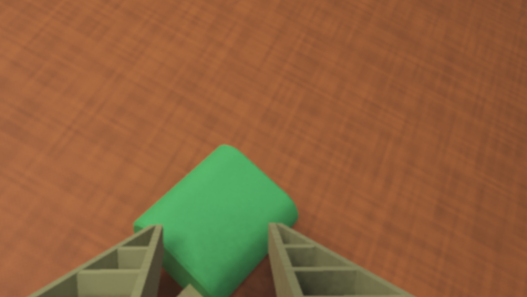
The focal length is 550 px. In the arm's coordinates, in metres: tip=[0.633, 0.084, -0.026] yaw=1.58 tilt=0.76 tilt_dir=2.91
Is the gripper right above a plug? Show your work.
Plug: at (216, 229)
Going straight down, the gripper lands at: (192, 273)
Gap right in the picture: about 0.008 m
Gap up in the picture: about 0.015 m
Picture right, in the arm's axes = (cos(yaw), sin(yaw)) = (cos(1.58), sin(1.58)) = (-0.009, 1.000)
Picture up, in the arm's axes = (-sin(yaw), cos(yaw)) = (-1.000, -0.009)
Move = gap right * picture right + gap up * picture up = 0.008 * (-0.009, 1.000) + 0.015 * (-1.000, -0.009) = (-0.015, 0.008) m
Target = tip + move = (0.633, 0.084) + (-0.015, 0.008) = (0.618, 0.092) m
Distance to move = sqrt((-0.015)^2 + 0.008^2) = 0.017 m
Lined up (within 0.02 m)? 0.017 < 0.02, so yes
